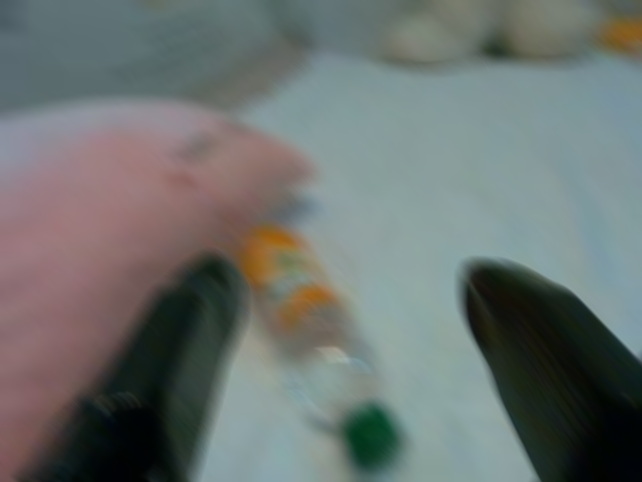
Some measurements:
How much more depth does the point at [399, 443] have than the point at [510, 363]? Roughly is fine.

From the viewpoint, the point at [399, 443] is farther than the point at [510, 363] by approximately 0.13 metres.

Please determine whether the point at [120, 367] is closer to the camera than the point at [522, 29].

Yes

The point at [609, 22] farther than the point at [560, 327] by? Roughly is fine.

The additional distance from the camera to the point at [609, 22], beyond the point at [560, 327], is 0.92 metres.

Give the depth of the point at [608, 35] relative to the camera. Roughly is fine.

The camera sees the point at [608, 35] at a depth of 0.96 metres.

